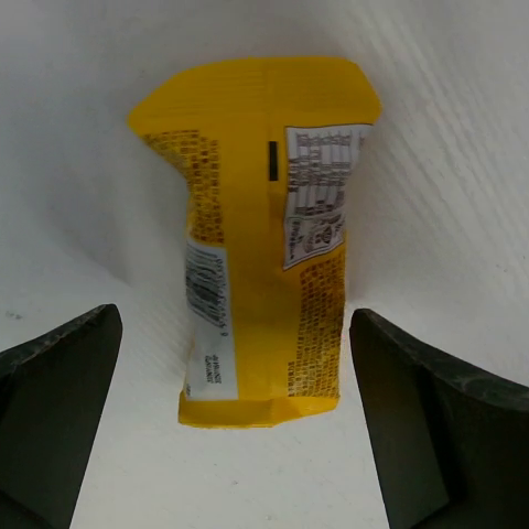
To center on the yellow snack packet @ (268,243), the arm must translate right.
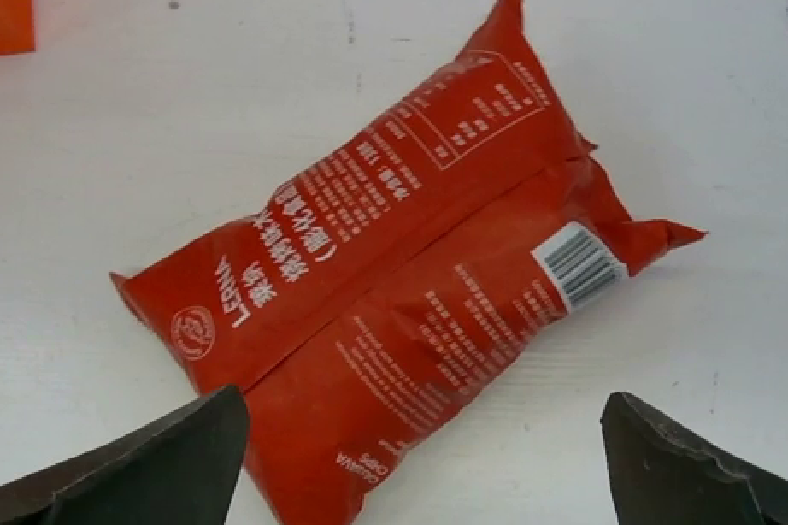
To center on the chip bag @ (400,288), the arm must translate left.
